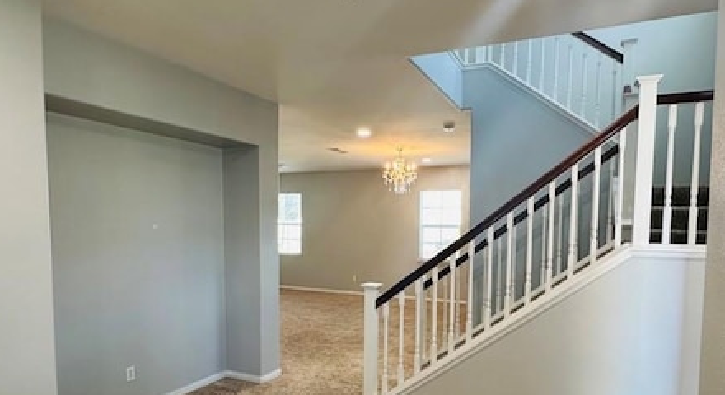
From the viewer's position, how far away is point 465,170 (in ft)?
24.5

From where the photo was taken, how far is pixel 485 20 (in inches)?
83.9

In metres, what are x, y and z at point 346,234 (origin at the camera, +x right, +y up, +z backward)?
(-0.26, -0.76, -8.15)

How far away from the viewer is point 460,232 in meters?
7.33

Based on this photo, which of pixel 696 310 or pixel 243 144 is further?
pixel 243 144

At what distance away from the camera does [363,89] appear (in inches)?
133

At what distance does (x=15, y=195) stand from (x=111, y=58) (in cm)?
104

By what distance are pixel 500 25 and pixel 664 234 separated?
140 cm

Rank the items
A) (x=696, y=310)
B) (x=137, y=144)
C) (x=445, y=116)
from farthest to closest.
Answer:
(x=445, y=116)
(x=137, y=144)
(x=696, y=310)

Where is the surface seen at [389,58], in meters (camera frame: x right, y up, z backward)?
(0.20, 0.92, -2.71)

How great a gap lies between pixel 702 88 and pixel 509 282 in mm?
3019

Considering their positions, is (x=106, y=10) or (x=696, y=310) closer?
(x=696, y=310)

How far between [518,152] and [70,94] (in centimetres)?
337

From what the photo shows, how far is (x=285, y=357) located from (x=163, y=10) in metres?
3.43

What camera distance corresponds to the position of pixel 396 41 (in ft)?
8.04

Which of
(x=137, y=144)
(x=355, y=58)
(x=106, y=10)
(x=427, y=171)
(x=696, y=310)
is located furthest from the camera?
(x=427, y=171)

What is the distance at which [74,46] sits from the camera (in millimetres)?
2465

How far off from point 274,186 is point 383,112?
4.23ft

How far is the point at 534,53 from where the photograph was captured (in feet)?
12.6

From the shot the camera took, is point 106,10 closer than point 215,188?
Yes

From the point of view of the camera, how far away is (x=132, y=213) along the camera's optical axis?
10.8 ft

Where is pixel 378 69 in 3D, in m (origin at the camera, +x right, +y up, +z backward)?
(0.13, 0.91, -2.93)

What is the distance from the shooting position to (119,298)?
3.20 m
